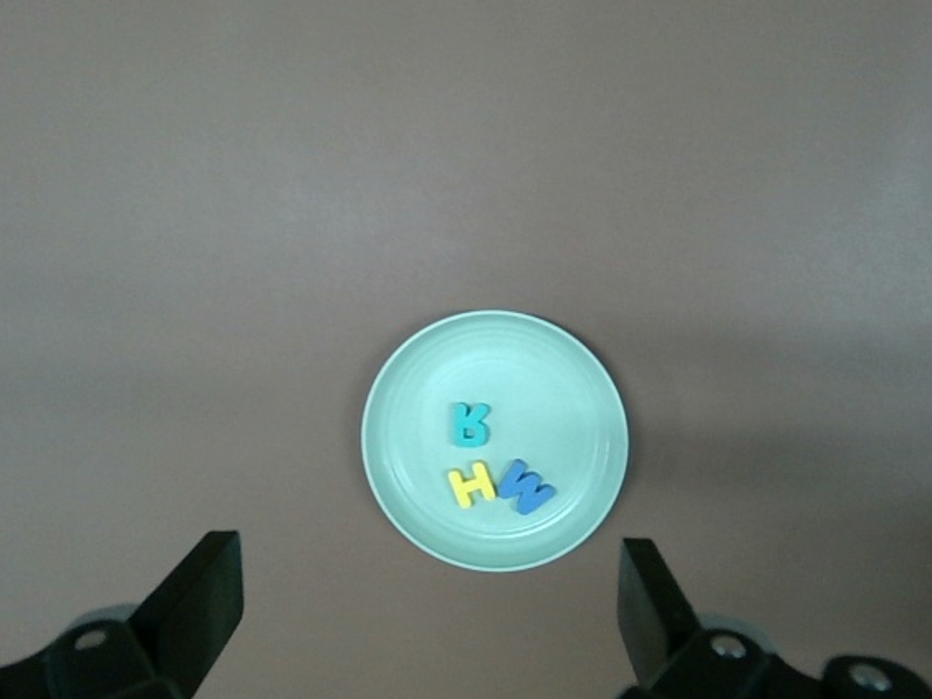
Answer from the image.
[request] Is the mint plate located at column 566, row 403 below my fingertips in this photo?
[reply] no
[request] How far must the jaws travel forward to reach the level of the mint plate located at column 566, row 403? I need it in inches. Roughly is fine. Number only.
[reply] 13
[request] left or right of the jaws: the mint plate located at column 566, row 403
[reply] right
